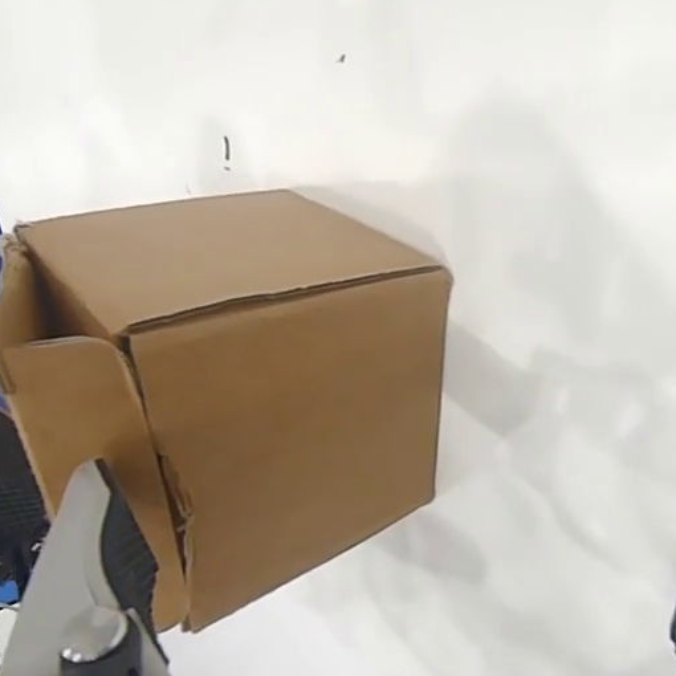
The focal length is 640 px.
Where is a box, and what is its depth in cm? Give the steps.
Position in the image: (264, 377)
Opposite edges: (32, 463), (450, 279)
Apparent span = √((450 − 32)² + (463 − 279)²) = 457 px
Physical span ≈ 10.1 cm
Depth = focal length × physical span ÷ apparent span = 640 × 10.1 ÷ 457 = 14.1 cm
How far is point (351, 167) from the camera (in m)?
0.179
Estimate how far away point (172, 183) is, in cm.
26.7
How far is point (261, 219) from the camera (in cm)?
16.8
